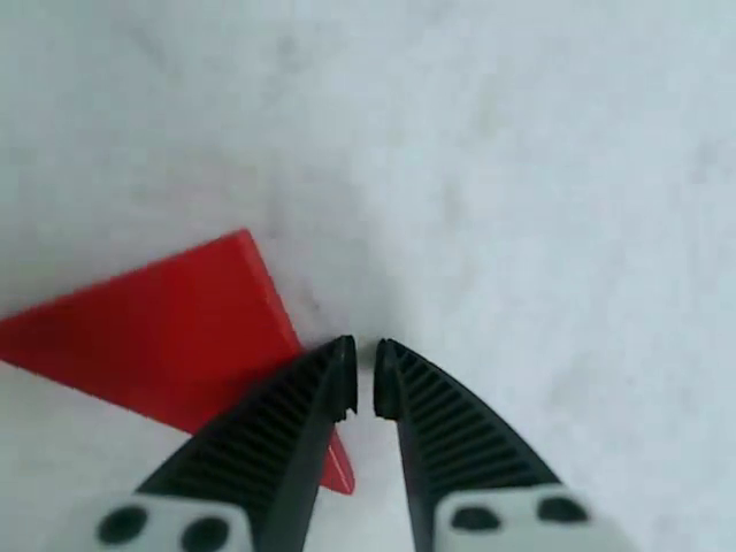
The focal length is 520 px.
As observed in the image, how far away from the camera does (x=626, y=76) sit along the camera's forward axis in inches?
4.14

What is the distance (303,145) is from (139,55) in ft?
0.121

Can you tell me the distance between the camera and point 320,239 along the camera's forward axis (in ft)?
0.373

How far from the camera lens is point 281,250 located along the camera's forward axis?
114 mm

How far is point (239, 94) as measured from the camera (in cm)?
10.7

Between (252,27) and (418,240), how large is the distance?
0.180 feet

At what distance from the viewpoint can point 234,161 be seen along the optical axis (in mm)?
110

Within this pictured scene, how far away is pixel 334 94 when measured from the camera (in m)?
0.107

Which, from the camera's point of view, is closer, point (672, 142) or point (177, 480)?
point (177, 480)

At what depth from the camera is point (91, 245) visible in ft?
0.377

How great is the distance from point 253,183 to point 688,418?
0.373 ft

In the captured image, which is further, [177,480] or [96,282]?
[96,282]

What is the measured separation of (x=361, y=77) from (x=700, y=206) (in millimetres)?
76

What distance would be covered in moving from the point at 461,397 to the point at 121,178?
0.085m

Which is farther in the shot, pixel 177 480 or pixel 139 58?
pixel 139 58

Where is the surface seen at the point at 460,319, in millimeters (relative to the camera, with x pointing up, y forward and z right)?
(-10, 117, 18)

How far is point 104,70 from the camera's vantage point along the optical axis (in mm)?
106

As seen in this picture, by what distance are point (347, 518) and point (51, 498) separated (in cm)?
7.6

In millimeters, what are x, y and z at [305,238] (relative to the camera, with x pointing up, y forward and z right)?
(8, 114, -16)

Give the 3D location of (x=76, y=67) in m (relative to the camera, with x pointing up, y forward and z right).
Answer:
(0.043, 0.106, -0.062)

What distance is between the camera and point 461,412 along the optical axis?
9.8cm
